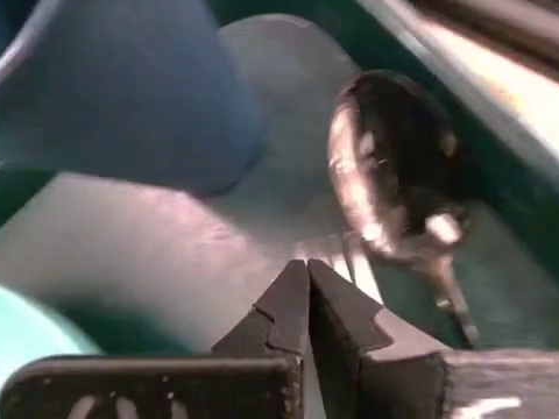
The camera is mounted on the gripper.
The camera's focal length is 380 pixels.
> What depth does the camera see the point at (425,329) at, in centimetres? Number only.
13.1
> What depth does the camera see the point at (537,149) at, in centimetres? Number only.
11.1
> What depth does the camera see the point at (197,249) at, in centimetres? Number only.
17.4
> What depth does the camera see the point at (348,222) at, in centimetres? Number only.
14.9
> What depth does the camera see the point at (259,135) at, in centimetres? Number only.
16.8
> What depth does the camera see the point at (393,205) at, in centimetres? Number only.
13.4
